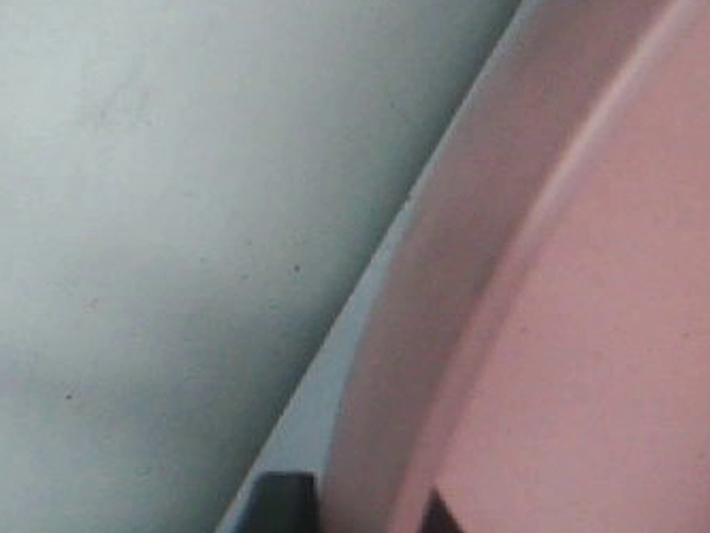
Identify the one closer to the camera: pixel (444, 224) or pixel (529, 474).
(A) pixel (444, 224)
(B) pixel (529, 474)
(A) pixel (444, 224)
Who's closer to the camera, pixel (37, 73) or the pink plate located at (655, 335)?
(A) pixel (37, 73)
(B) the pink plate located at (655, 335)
(B) the pink plate located at (655, 335)
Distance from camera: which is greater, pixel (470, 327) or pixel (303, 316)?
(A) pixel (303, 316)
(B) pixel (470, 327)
(A) pixel (303, 316)
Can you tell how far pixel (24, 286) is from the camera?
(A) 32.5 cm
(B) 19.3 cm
(B) 19.3 cm
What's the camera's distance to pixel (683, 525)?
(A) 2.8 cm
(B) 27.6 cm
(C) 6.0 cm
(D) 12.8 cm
(D) 12.8 cm
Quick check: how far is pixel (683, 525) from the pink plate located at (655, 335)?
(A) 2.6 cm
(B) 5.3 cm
(A) 2.6 cm
